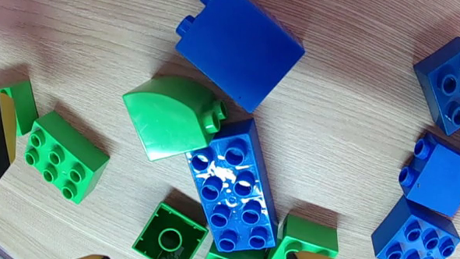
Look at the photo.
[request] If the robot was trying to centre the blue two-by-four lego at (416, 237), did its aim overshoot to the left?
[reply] yes
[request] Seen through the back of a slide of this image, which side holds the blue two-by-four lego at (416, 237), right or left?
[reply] left
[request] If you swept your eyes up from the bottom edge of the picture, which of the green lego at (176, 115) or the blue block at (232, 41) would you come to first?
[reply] the green lego
